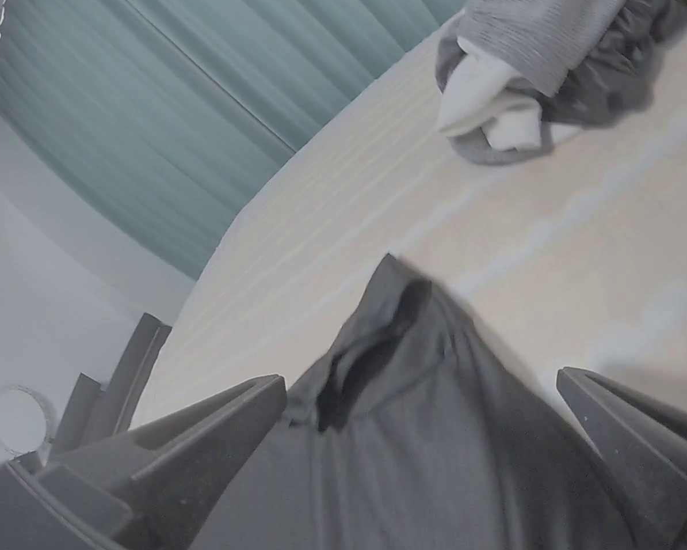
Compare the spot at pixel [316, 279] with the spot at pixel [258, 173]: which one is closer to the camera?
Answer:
spot at pixel [316, 279]
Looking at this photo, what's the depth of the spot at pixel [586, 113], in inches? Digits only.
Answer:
5.0
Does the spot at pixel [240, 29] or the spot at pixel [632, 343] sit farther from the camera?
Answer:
spot at pixel [240, 29]
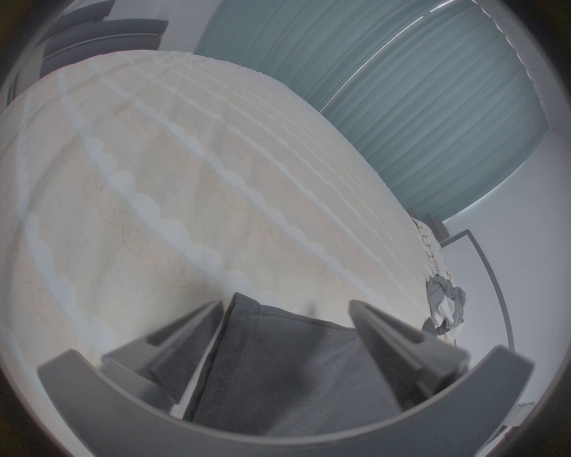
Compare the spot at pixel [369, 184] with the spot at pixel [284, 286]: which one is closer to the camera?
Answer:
spot at pixel [284, 286]
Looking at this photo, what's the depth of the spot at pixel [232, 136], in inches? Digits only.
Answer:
6.9
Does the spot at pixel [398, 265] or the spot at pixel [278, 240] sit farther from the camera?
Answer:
spot at pixel [398, 265]
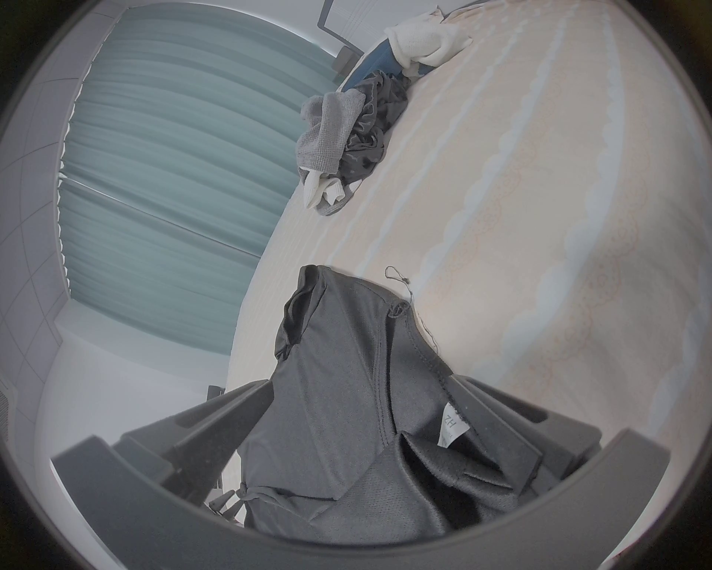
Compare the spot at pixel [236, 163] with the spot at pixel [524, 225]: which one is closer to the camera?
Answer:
spot at pixel [524, 225]
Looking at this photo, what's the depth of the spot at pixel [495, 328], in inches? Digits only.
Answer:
3.4
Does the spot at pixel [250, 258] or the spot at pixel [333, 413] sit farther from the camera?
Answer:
spot at pixel [250, 258]
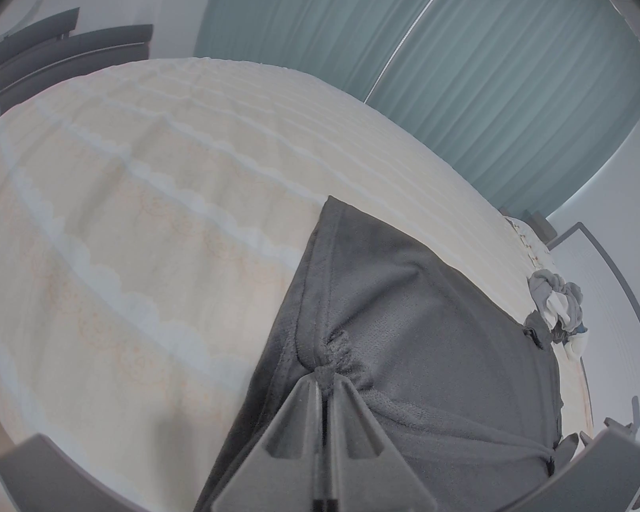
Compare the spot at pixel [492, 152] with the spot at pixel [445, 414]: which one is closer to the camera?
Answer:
spot at pixel [445, 414]
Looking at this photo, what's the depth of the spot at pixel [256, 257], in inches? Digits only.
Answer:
4.9
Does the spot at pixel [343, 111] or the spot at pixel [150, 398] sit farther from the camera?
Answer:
spot at pixel [343, 111]
